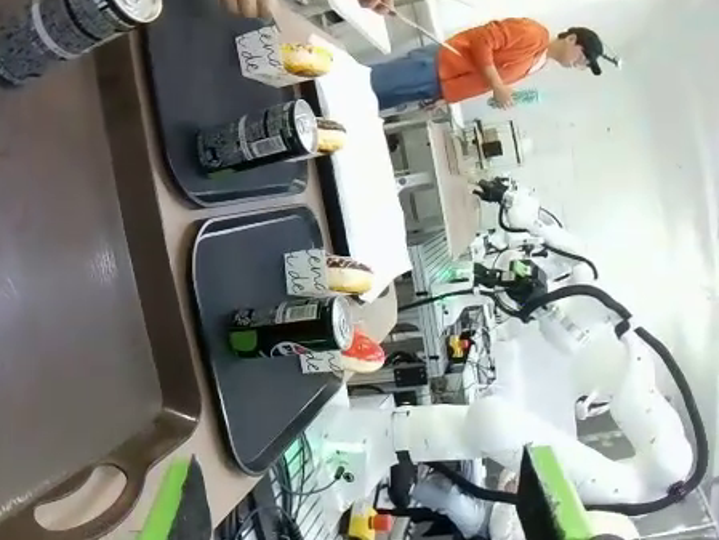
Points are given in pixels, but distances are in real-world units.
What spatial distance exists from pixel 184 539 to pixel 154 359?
1.145 ft

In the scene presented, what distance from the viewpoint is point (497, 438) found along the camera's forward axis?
1.019 meters

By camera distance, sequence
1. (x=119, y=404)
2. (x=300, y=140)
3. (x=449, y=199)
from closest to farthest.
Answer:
(x=119, y=404)
(x=300, y=140)
(x=449, y=199)

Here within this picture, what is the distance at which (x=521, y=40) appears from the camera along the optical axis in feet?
7.689

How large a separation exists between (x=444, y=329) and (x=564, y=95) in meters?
2.259

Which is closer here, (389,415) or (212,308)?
(212,308)

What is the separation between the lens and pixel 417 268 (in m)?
2.971

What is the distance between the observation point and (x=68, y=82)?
1.243 feet

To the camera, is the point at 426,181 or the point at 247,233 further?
the point at 426,181

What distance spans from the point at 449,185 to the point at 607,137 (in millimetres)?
1903

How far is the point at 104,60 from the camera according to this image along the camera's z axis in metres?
0.413

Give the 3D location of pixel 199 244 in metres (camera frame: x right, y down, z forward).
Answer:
(-0.150, -0.024, 0.531)

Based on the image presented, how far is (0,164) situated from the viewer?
31.4 centimetres

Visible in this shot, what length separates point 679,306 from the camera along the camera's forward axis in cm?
419.8

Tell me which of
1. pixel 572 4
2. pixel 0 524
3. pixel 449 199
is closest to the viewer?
pixel 0 524

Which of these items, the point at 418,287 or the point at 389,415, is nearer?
the point at 389,415

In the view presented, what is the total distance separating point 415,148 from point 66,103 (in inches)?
110.39

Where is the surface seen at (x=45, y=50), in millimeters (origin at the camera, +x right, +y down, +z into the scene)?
(-181, -130, 288)

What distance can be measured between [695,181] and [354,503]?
3842 millimetres

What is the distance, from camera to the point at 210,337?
527 mm

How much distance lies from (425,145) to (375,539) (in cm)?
219.0

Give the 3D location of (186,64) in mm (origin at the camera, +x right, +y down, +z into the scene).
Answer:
(-173, -209, 547)

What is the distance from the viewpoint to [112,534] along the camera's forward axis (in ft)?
1.179
